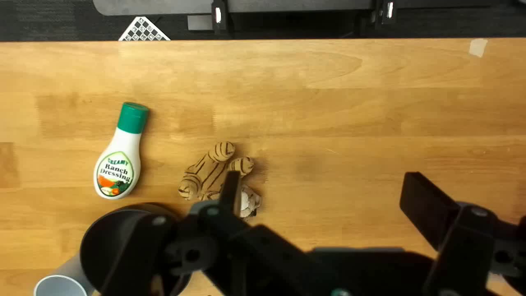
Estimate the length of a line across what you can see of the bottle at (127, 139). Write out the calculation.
Physical size: about 15.1 cm
Opposite edges: (107, 198), (139, 104)
Apparent size = sqrt((139 - 107)^2 + (198 - 104)^2) = 99 px
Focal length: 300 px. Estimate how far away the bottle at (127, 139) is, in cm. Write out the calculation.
Distance from the camera = focal length * physical size / apparent size = 300 * 15.1 / 99 = 45.8 cm
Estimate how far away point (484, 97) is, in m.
0.469
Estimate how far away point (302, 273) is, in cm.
7.5
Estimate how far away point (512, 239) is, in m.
0.110
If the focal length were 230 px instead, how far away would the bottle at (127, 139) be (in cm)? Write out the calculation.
Distance from the camera = focal length * physical size / apparent size = 230 * 15.1 / 99 = 35.1 cm
